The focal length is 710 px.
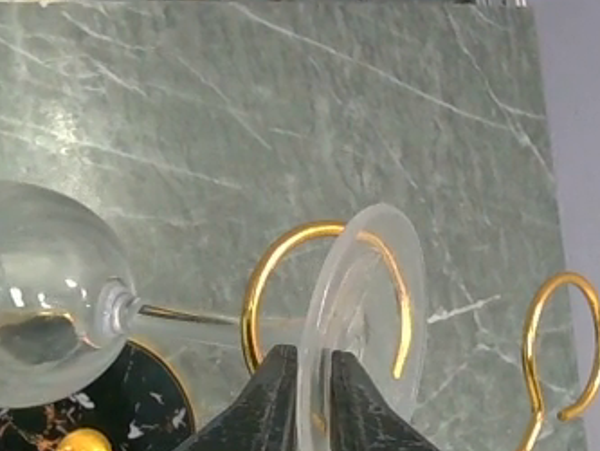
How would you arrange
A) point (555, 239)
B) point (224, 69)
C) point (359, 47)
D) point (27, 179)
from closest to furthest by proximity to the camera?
point (27, 179) < point (224, 69) < point (359, 47) < point (555, 239)

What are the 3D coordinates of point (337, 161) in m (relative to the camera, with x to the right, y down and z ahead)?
(0.031, -0.050, 0.571)

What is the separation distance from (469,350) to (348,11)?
12.72 inches

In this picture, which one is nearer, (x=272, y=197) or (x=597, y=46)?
(x=272, y=197)

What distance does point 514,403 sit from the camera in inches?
27.32

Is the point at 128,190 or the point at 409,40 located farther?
the point at 409,40

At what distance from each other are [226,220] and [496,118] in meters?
0.325

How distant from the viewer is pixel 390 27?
61.2 cm

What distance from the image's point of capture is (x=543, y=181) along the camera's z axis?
2.415 ft

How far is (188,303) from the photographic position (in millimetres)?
483

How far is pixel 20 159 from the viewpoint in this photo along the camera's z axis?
0.425 m

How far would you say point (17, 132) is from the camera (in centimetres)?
42.5

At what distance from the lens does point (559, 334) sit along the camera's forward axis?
0.745 meters

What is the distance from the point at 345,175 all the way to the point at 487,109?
7.71 inches

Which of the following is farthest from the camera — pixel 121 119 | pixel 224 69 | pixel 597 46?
pixel 597 46

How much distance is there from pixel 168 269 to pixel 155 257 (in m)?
0.012

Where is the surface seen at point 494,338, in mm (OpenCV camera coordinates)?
(191, 111, 680)

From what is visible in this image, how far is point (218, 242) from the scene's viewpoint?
0.501m

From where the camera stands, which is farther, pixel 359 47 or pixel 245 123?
pixel 359 47

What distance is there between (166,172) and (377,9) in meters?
0.245

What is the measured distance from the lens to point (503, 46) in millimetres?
704

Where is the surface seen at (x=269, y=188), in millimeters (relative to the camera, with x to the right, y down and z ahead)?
(-22, -27, 529)

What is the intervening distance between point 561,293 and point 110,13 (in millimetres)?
535
